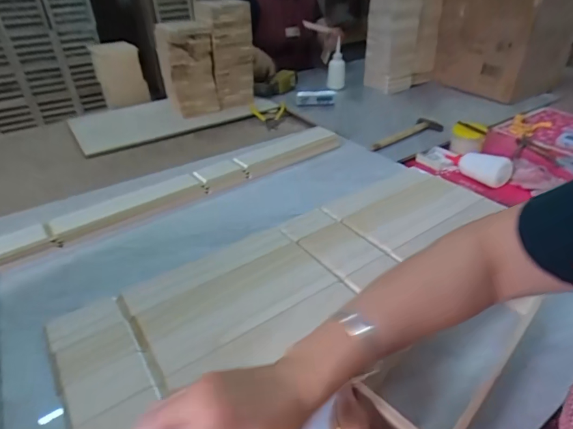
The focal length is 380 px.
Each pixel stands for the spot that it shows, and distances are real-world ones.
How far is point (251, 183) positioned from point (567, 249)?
596 mm

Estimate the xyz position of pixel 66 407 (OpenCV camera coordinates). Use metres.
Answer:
(-0.241, 0.212, 0.411)

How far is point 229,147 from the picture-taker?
1.123 meters

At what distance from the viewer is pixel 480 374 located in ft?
1.443

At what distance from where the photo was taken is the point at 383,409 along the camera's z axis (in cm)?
35.0

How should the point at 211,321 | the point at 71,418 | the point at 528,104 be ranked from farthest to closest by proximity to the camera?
the point at 528,104 → the point at 211,321 → the point at 71,418

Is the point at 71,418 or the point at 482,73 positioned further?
the point at 482,73

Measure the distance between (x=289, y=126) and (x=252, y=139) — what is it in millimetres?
123

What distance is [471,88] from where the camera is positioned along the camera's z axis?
1.258m

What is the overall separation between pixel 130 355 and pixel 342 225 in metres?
0.388

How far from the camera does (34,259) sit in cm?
61.9

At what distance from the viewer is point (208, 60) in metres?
1.132

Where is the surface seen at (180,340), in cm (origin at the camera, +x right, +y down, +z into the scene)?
(-13.5, 16.0, 47.7)

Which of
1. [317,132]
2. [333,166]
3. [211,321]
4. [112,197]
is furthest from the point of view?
[317,132]

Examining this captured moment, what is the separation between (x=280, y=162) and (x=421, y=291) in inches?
22.72

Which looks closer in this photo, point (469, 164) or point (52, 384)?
point (52, 384)

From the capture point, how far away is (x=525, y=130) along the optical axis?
100.1 centimetres

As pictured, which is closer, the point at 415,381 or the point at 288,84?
the point at 415,381

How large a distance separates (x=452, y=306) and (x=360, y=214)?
37.0cm

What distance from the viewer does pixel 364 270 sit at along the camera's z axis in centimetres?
57.7

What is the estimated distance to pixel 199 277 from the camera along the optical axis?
575mm

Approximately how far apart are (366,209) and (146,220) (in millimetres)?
415

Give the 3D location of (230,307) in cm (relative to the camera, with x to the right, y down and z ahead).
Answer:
(-7.8, 12.9, 52.3)
